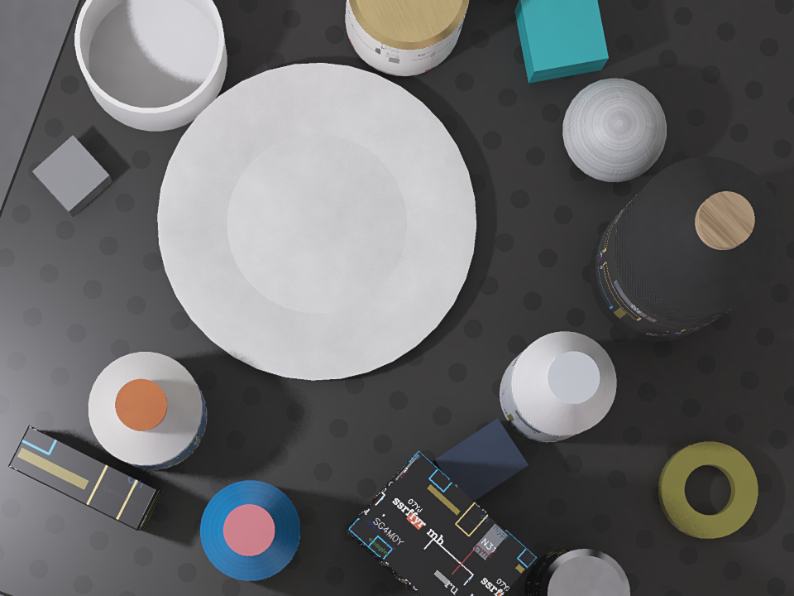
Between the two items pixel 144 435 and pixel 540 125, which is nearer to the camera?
pixel 144 435

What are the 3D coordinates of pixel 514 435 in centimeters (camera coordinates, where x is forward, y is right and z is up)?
(191.6, 7.4, -8.7)

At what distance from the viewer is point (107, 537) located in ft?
6.242

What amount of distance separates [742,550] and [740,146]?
0.842ft

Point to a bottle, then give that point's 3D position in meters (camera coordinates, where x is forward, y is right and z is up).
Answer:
(147, 410), at (1.758, -0.145, -0.065)

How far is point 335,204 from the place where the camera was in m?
1.920

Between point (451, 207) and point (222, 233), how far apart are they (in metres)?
0.146

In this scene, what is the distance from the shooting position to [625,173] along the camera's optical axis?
6.185 ft

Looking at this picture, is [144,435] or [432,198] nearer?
[144,435]

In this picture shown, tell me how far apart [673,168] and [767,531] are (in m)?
0.323

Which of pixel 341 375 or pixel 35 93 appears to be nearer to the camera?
pixel 341 375

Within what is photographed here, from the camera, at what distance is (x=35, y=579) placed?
74.76 inches

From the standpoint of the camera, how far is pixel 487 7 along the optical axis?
193.8cm

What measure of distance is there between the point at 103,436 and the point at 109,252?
0.164 metres

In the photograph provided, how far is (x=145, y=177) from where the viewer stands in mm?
1922

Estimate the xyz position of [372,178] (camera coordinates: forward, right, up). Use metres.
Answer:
(1.922, -0.015, 0.076)

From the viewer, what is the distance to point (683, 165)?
5.552ft

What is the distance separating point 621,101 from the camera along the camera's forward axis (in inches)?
73.73
